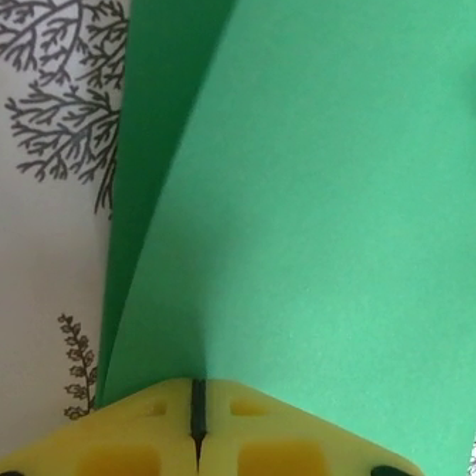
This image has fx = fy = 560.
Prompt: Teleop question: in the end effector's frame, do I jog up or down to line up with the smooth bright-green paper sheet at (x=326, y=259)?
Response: up

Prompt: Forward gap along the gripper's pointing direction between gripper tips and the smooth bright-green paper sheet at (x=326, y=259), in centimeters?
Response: 1.0 centimeters

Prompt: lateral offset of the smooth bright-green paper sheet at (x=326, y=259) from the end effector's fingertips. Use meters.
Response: right by 0.021 meters

